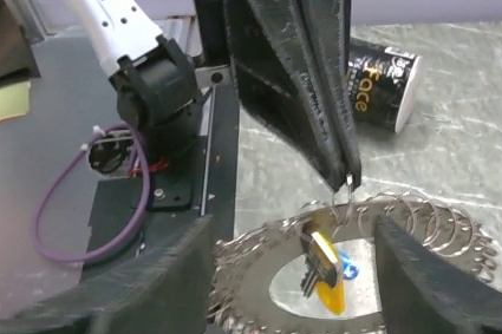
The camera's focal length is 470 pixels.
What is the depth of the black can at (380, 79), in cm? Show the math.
Real size ≈ 9.7 cm
Opposite edges: (370, 123), (388, 46)
Size in pixels = √((388 − 370)² + (123 − 46)²) = 79 px
Depth = focal length × real size / size in pixels = 470 × 9.7 / 79 = 57.7 cm
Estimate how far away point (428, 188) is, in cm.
55.8
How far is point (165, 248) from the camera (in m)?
0.113
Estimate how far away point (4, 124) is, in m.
0.624
